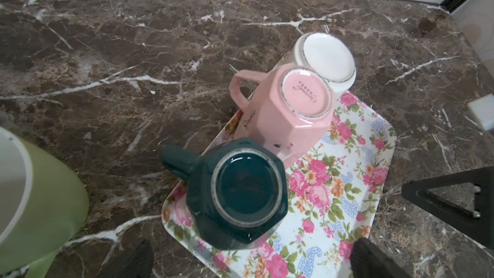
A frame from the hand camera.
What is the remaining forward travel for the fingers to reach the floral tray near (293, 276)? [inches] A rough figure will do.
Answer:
About 3 inches, forward only.
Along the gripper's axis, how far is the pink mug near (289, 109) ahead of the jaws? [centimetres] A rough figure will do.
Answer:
9 centimetres from the fingertips.
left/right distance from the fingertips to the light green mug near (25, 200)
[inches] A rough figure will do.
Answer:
Around 5 inches left.
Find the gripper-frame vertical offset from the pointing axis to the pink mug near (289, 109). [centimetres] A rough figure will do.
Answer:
Go 3 centimetres up.
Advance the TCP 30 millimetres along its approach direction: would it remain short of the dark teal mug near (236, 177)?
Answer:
Yes.
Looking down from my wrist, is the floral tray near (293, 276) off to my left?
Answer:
No.
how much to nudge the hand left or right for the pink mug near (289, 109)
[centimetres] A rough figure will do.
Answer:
That's 3 centimetres right.
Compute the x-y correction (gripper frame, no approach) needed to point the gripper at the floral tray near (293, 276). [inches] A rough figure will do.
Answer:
Go 2 inches right and 6 inches down.
